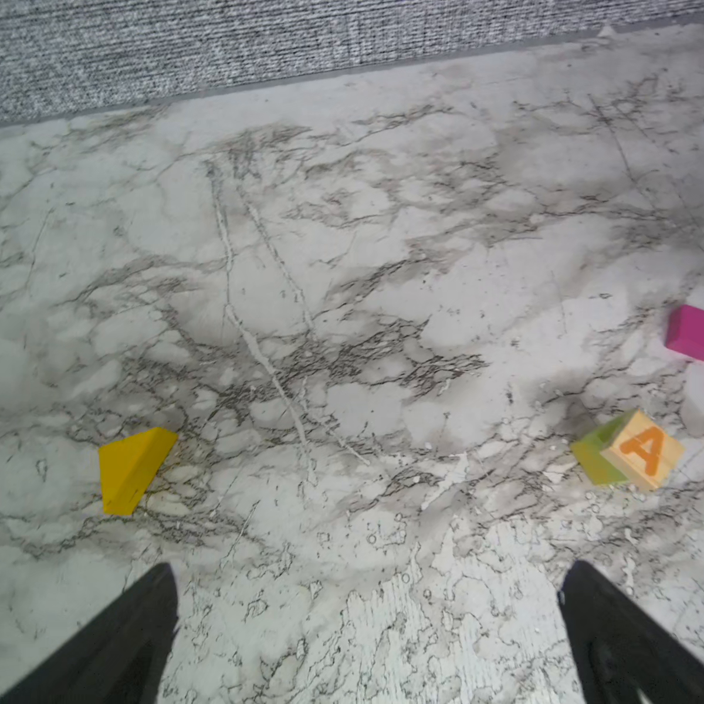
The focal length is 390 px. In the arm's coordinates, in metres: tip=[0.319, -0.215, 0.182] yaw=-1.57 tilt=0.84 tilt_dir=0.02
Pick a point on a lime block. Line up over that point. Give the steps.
Lime block: pixel (596, 453)
Where the gripper would land: (367, 551)
Gap right in the image ≈ 0.145 m
Gap up in the image ≈ 0.053 m
Image right, in the arm's axes = (cos(yaw), sin(yaw)) = (cos(-1.57), sin(-1.57)) = (0.001, -1.000)
Image up, in the arm's axes = (-sin(yaw), cos(yaw)) = (1.000, 0.001)
Move = gap right · image right + gap up · image up = 0.145 · (0.001, -1.000) + 0.053 · (1.000, 0.001) = (0.053, -0.145) m
New position = tip + move = (0.319, -0.215) + (0.053, -0.145) = (0.372, -0.360) m
Length of the move = √(0.053² + (-0.145)²) = 0.154 m
Lined up already (within 0.02 m)? 0.154 ≥ 0.02, so no
